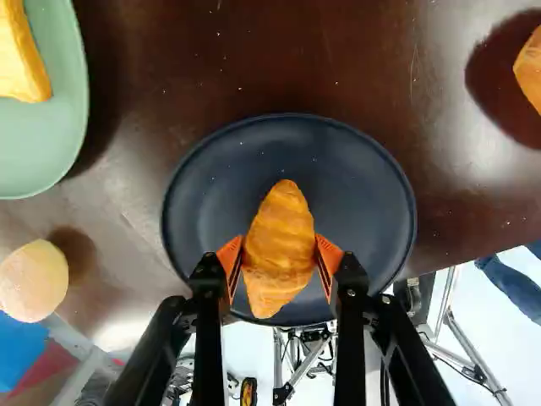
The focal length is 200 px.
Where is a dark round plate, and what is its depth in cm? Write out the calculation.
Pixel: (356, 188)
Opposite edges: (168, 191), (414, 209)
Size in pixels = √((414 - 168)² + (209 - 191)²) = 247 px
Actual size ≈ 22.6 cm
Depth = focal length × actual size / size in pixels = 200 × 22.6 / 247 = 18.3 cm
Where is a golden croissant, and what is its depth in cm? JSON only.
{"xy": [281, 237], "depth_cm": 16.1}
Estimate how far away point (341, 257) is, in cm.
15.2
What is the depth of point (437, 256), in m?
0.230
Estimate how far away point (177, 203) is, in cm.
19.1
